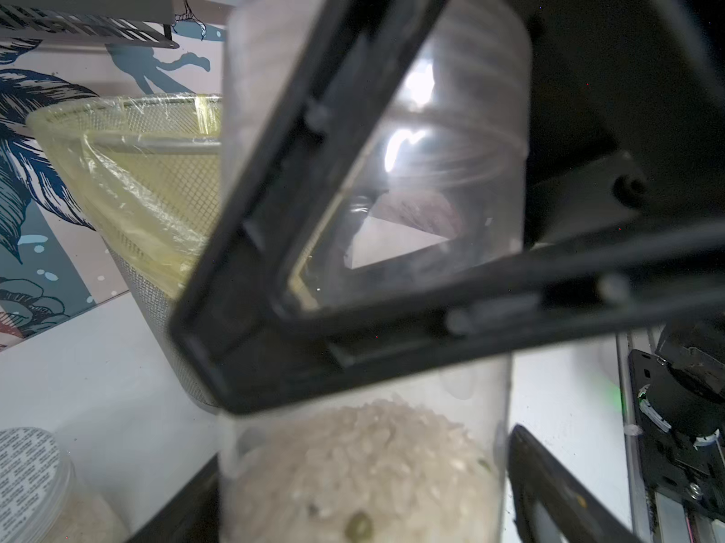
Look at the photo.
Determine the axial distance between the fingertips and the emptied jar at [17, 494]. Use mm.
Approx. 35 mm

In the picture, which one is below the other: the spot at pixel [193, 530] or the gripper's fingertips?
The spot at pixel [193, 530]

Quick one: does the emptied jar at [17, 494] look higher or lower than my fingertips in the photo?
Lower

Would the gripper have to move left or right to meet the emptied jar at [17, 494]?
Left

